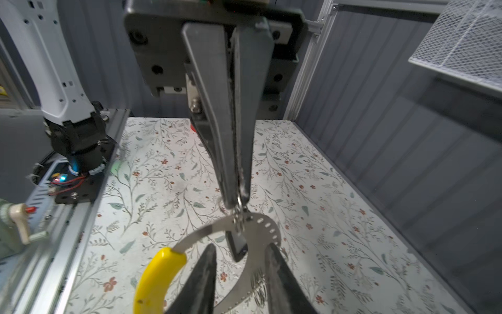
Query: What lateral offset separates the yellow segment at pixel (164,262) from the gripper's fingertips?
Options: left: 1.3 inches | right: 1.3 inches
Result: left: 1.3 inches
